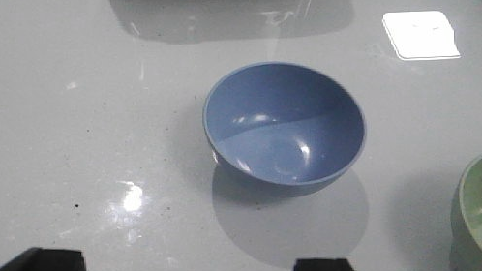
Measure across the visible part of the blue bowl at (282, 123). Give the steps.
Actual span ~ 13.2 cm
Opposite edges: (206, 101), (361, 148)
Span in the image = sqrt((361 - 206)**2 + (148 - 101)**2) = 162 px
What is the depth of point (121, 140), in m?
0.44
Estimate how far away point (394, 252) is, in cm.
38.5
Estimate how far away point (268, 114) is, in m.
0.45
